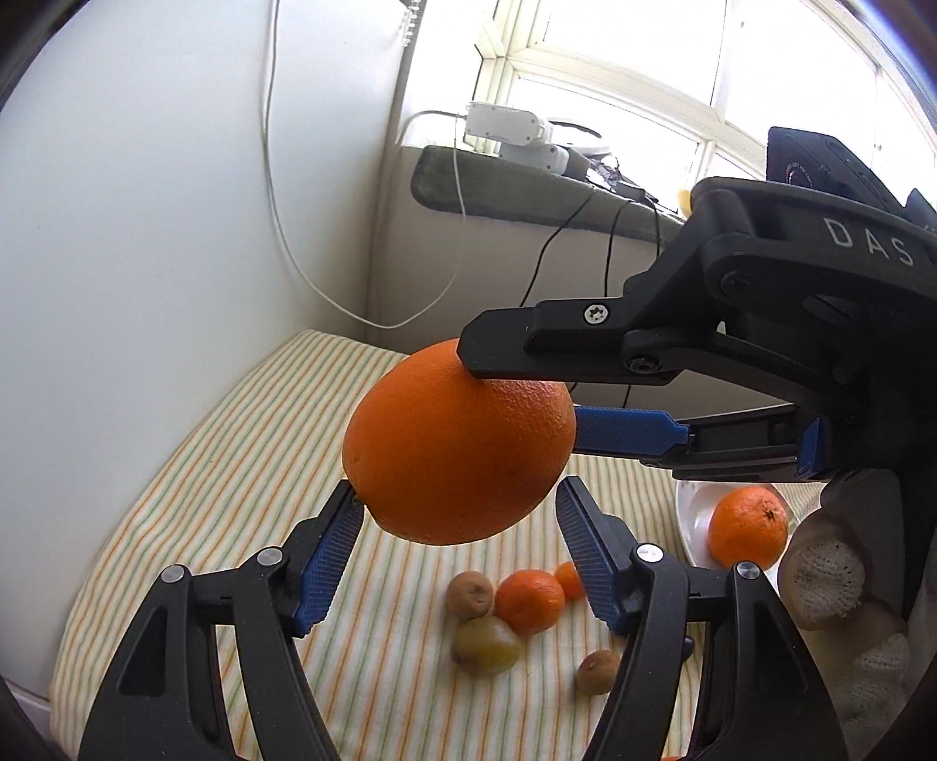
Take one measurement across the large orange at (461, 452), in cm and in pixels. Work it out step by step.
Actual size: about 6.1 cm
Endpoints: (356, 409), (549, 488)
Size in the image = sqrt((549 - 356)^2 + (488 - 409)^2) = 209 px
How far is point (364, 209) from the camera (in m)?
0.415
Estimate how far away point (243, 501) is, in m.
0.182
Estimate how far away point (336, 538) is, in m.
0.086
